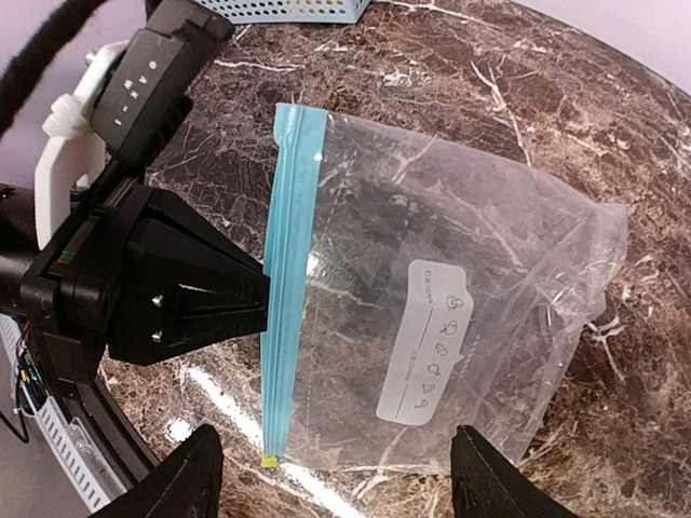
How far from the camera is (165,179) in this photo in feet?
1.296

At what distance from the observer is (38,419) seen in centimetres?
32.3

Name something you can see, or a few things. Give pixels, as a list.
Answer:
- bag (454, 237)

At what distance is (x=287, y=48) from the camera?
43.4 centimetres

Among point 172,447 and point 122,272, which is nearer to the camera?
point 122,272

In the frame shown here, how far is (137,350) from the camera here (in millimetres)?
139

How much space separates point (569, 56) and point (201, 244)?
46.8 centimetres

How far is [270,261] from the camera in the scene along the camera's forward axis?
0.148 meters

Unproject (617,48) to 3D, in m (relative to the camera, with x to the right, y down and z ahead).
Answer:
(0.385, -0.289, 0.345)

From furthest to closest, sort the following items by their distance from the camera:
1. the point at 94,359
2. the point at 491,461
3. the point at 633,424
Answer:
the point at 633,424 > the point at 94,359 > the point at 491,461

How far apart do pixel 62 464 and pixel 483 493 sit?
0.454 m

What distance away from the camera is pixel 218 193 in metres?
0.369

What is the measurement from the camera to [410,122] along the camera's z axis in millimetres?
352

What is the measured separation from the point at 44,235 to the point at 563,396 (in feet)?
1.092

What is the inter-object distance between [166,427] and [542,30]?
62.7 centimetres

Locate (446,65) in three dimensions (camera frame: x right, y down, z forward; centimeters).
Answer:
(12.7, -22.2, 37.0)

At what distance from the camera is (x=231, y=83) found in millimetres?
430

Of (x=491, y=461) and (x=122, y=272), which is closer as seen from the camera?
(x=491, y=461)
